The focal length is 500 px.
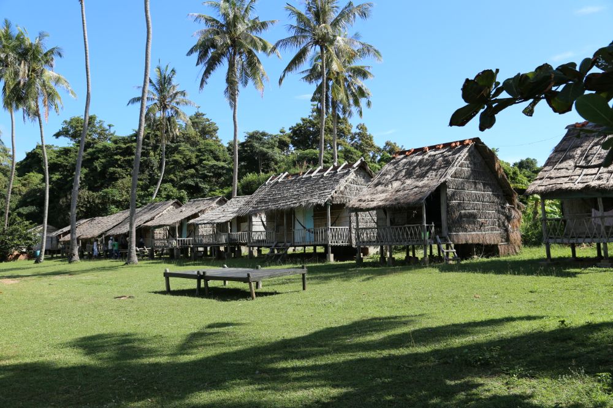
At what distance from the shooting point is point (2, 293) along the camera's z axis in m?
15.2

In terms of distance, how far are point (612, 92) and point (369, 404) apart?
10.6ft

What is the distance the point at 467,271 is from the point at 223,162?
40275 mm

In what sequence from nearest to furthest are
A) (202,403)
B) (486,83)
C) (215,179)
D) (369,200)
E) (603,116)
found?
(603,116), (486,83), (202,403), (369,200), (215,179)

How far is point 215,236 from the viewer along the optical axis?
3109 centimetres

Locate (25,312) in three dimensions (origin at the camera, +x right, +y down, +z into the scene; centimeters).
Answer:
(-626, 242, 1109)

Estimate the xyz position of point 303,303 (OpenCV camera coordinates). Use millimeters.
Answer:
(-72, 2117, 10578)

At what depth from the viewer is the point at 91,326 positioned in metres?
9.09

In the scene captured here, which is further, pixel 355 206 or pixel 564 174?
pixel 355 206

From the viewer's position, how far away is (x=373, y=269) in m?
17.5

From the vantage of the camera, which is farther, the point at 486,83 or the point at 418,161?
the point at 418,161

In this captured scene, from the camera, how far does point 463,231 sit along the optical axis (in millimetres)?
19766

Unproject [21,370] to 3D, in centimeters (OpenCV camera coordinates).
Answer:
(-356, 208, 623)

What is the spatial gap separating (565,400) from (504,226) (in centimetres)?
1818

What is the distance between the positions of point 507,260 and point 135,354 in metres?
15.0

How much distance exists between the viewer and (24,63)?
32344mm

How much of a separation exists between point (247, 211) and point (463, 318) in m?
20.6

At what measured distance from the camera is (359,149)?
48719 millimetres

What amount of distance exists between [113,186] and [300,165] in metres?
20.4

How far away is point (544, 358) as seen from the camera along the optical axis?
544 cm

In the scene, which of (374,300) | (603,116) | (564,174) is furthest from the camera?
(564,174)

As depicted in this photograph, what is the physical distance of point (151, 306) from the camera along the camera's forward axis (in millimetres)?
11234

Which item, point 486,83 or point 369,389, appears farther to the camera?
point 369,389
